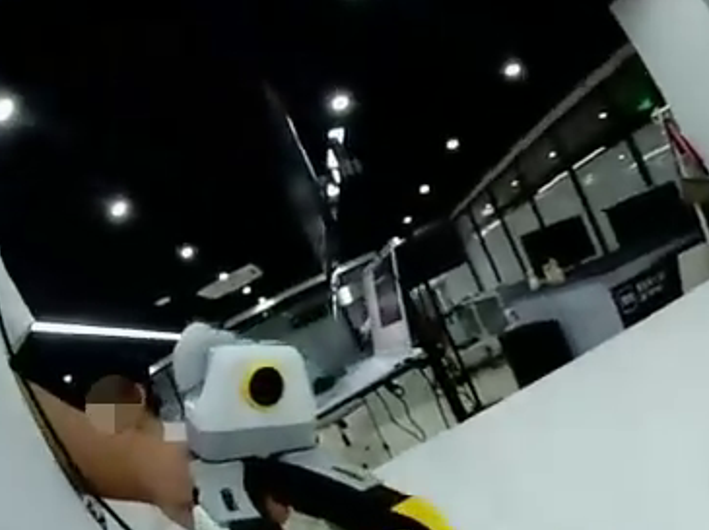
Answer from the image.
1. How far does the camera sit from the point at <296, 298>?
5.434 metres.
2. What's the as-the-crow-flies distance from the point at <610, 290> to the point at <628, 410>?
1.849 metres.
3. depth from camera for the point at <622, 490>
0.252 metres.
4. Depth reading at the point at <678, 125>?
1.953 metres.
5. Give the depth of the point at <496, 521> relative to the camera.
0.313 metres.
